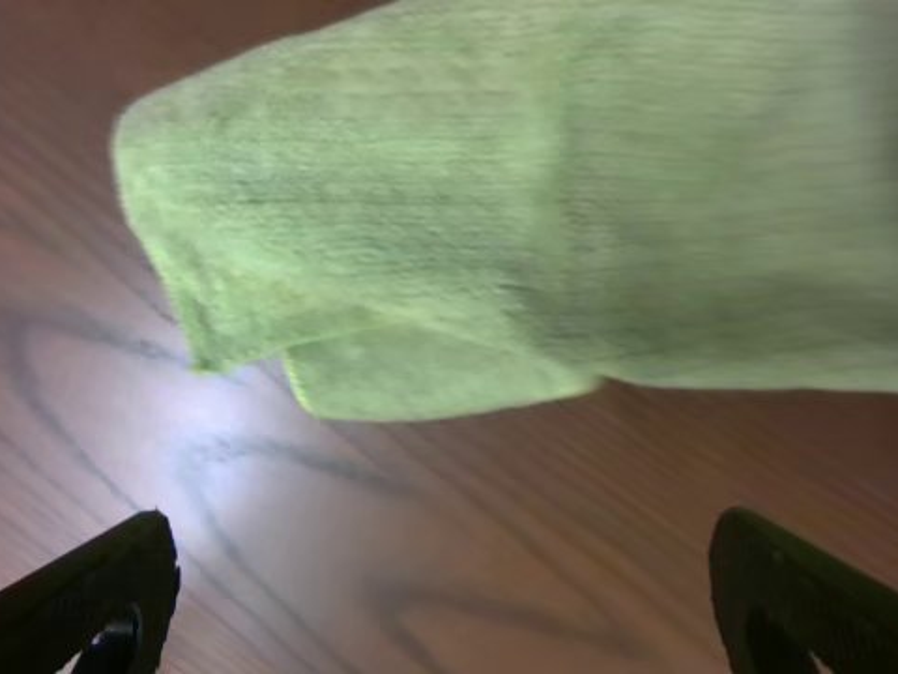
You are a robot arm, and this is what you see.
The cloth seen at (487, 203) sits 152 mm from the gripper's fingertips.
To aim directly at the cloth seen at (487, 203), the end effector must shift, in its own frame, up.
